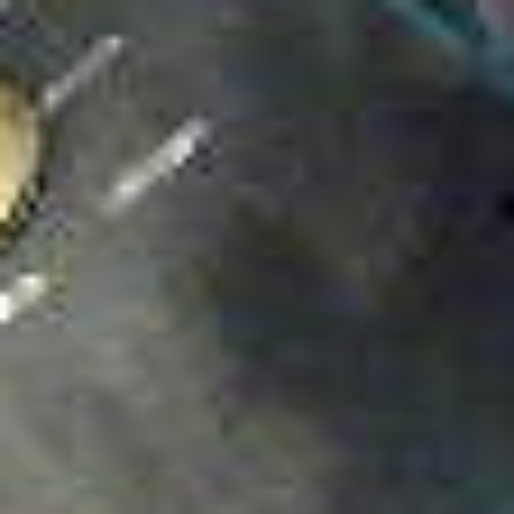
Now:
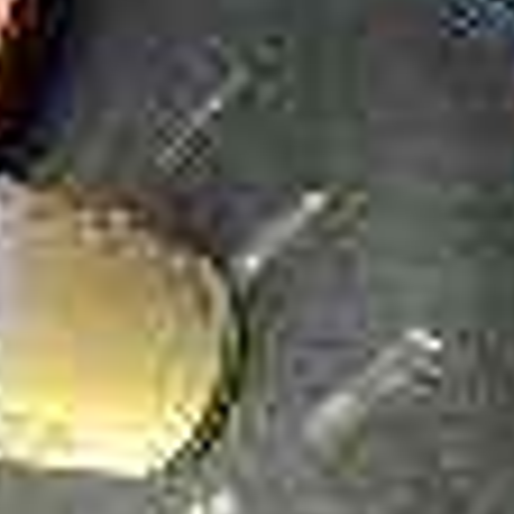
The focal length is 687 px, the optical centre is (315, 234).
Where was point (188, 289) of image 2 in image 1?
[6, 102]
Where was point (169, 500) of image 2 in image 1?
out of view
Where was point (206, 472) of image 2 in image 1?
[10, 264]
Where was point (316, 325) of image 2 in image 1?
[113, 144]
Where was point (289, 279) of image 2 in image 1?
[89, 110]
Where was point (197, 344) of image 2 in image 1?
[12, 140]
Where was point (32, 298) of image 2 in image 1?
out of view
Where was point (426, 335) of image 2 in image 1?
[202, 127]
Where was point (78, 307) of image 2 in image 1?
out of view
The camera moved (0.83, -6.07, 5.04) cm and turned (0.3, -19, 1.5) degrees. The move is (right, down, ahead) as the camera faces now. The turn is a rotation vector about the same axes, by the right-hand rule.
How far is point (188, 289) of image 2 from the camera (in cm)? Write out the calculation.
Same point in image 1: (6, 102)
Lens distortion: too large to triangulate
Depth by eye: about 20.6 cm
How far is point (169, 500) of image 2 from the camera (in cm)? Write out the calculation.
Same point in image 1: out of view, so can't triangulate
Depth by eye: about 21.7 cm
